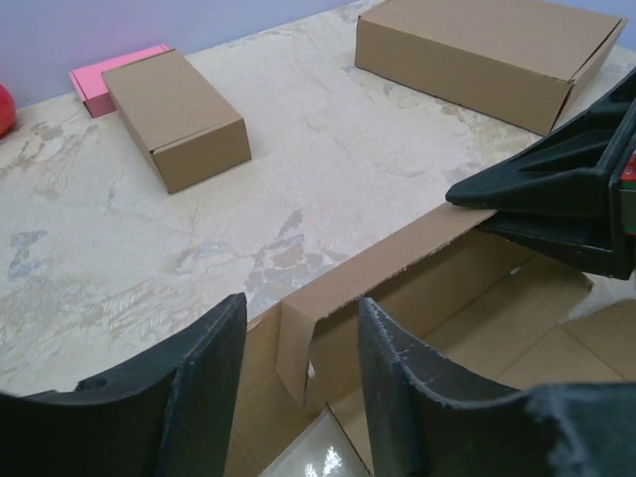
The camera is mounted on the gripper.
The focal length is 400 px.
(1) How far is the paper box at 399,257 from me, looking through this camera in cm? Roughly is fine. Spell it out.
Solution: twenty centimetres
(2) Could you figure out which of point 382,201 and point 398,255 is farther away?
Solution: point 382,201
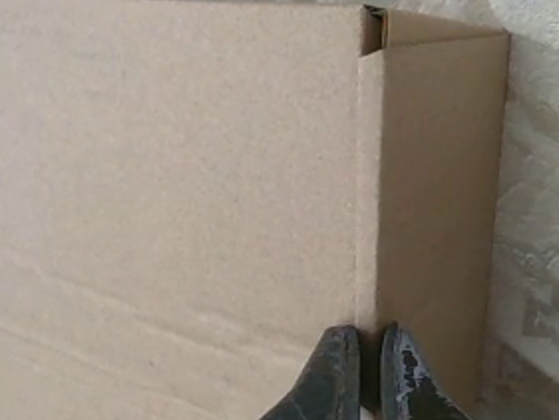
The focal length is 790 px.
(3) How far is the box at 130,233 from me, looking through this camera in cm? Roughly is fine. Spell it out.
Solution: eighteen centimetres
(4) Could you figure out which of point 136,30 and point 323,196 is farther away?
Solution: point 136,30
